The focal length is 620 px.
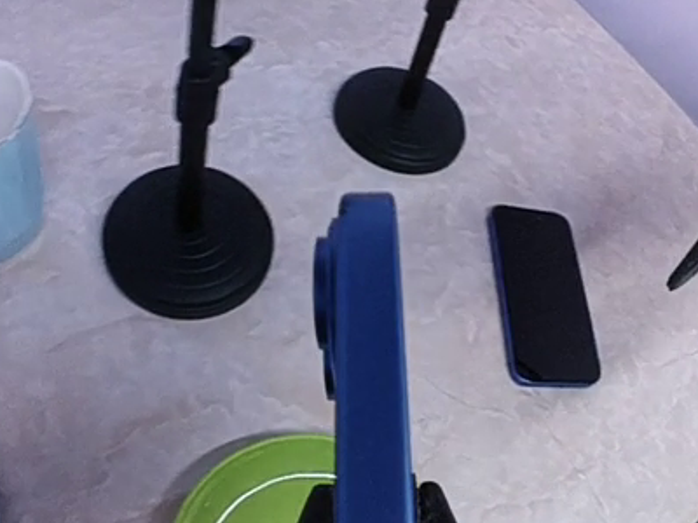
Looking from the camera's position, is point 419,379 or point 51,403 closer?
point 51,403

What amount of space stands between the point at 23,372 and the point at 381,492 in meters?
0.324

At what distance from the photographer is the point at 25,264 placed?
14.10 inches

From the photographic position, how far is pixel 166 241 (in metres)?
0.372

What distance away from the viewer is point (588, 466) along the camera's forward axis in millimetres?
375

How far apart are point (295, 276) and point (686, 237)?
14.63 inches

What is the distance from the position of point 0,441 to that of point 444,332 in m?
0.284

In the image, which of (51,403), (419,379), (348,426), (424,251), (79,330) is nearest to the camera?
(348,426)

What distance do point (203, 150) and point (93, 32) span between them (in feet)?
0.856

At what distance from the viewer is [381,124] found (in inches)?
18.92

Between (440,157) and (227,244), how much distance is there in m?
0.193

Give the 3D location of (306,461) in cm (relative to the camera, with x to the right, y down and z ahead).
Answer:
(-2.4, 11.0, 32.8)

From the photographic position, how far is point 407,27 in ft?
1.926

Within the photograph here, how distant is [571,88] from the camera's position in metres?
0.604

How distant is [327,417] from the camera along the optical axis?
14.01 inches

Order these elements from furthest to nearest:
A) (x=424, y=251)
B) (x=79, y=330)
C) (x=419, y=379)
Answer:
1. (x=424, y=251)
2. (x=419, y=379)
3. (x=79, y=330)

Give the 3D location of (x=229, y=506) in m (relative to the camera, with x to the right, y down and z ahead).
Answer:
(-0.063, 0.130, 0.306)

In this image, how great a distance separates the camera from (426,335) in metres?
0.402

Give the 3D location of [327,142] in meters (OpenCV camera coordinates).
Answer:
(-0.017, -0.093, 0.475)

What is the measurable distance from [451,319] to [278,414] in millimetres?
135

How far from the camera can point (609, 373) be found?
1.373 ft

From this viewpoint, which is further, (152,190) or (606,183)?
(606,183)

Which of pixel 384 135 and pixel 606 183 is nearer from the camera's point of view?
pixel 384 135
